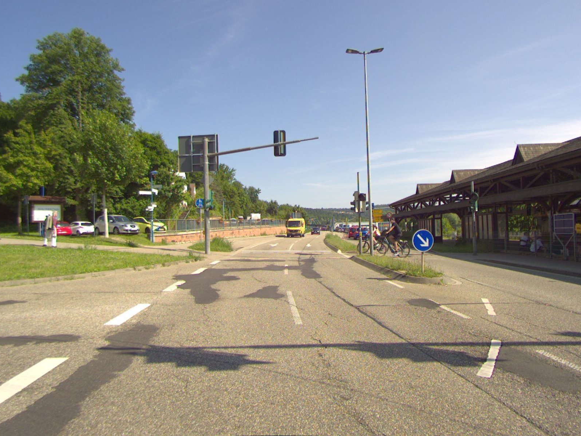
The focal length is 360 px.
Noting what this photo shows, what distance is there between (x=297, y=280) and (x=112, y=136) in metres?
17.0

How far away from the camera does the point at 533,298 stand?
7.61 metres

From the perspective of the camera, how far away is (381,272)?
37.5ft

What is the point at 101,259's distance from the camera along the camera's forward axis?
12.7 metres

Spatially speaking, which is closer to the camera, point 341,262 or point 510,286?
point 510,286

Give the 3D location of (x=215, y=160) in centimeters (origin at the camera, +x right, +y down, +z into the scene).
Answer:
(-413, -303, 1962)

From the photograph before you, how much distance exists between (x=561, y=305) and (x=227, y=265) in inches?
403

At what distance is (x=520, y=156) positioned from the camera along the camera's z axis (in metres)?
23.8

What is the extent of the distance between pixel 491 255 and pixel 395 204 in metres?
31.4

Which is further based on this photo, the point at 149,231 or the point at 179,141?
the point at 149,231

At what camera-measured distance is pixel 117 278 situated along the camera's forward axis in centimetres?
1013

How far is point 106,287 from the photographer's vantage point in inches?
339

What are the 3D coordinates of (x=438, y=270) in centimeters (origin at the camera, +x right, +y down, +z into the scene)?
(490, 169, 1201)

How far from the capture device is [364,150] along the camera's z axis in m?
16.7

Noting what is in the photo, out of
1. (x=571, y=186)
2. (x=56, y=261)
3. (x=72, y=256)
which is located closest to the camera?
(x=56, y=261)

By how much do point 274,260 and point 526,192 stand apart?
13009mm

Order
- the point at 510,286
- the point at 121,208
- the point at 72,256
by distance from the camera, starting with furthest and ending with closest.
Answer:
the point at 121,208 > the point at 72,256 > the point at 510,286

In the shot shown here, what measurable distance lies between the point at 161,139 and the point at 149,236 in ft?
87.2

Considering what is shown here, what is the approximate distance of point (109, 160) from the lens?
21056mm

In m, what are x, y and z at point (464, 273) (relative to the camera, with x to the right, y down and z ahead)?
(5.56, 1.68, 11.55)

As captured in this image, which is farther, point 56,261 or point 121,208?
point 121,208

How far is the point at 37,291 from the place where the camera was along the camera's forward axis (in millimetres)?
8180

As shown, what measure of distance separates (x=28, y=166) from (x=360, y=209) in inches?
789
